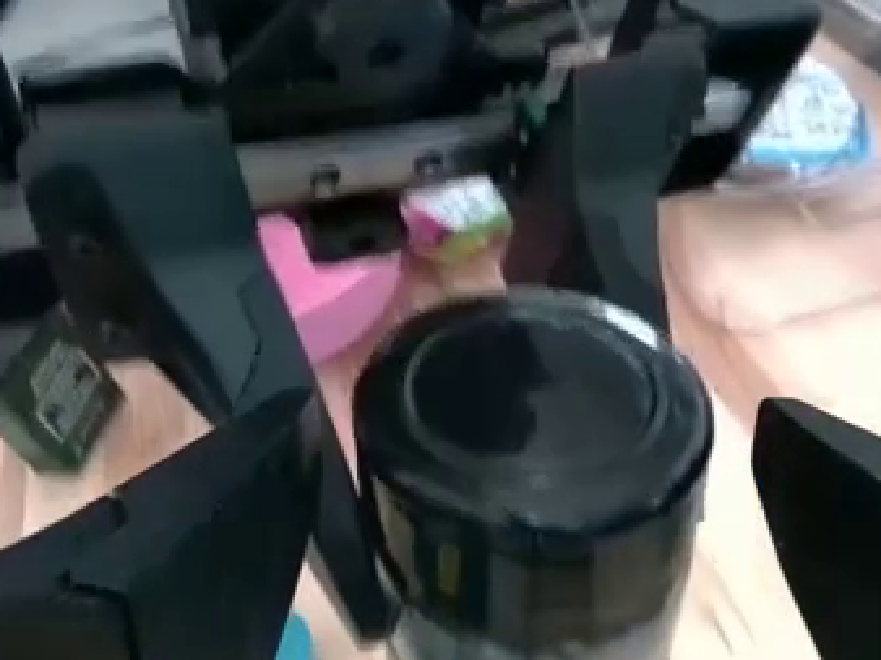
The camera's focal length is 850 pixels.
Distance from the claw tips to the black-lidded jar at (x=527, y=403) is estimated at 8 mm.
